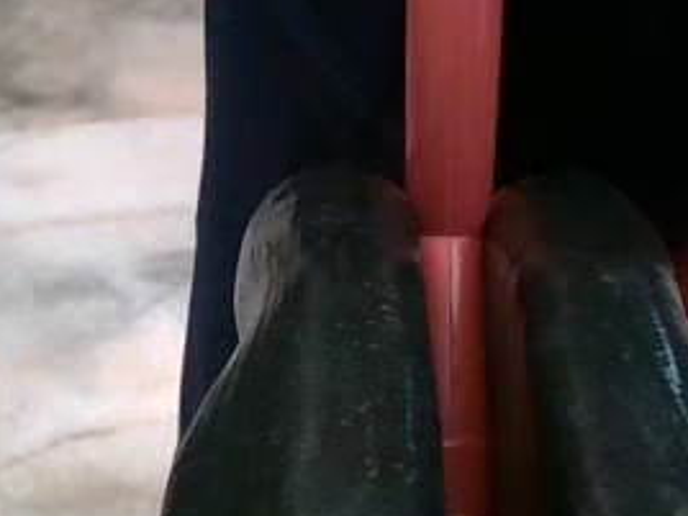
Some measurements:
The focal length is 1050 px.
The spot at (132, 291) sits 37 in from the camera.
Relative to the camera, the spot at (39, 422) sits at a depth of 35 in.
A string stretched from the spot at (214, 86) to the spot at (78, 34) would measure 42 in.
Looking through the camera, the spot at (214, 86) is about 4 in away.
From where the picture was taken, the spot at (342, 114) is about 4 in away.
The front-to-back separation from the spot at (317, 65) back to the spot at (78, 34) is 40 in.
